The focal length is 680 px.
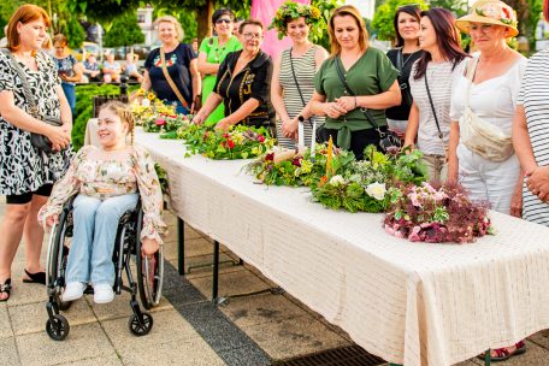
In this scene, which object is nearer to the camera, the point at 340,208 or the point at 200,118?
the point at 340,208

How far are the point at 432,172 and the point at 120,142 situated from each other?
1.94 meters

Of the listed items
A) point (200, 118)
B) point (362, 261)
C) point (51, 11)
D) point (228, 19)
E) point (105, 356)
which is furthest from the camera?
point (51, 11)

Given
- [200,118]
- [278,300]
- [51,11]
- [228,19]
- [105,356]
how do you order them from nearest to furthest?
[105,356] → [278,300] → [200,118] → [228,19] → [51,11]

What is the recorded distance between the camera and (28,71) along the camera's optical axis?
4537 mm

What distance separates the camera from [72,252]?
13.3 ft

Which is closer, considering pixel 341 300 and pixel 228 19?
pixel 341 300

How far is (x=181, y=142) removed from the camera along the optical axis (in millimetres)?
5388

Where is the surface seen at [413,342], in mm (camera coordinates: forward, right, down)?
(2255, 459, 524)

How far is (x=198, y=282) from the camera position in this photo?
198 inches

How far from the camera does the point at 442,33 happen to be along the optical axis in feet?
12.9

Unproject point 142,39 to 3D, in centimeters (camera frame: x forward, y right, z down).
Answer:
(6236, -1195, -1311)

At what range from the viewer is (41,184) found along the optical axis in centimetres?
466

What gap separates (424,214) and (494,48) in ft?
3.73

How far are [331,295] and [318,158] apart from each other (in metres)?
1.01

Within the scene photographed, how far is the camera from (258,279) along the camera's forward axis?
198 inches

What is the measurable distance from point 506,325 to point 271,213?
3.95 feet

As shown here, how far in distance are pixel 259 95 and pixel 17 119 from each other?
1806 mm

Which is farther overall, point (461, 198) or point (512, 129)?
point (512, 129)

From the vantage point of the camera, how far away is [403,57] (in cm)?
485

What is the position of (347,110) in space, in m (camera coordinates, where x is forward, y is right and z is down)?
(4.21, 0.45, -0.45)

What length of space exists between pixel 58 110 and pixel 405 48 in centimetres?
249

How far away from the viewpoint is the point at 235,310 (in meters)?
4.44
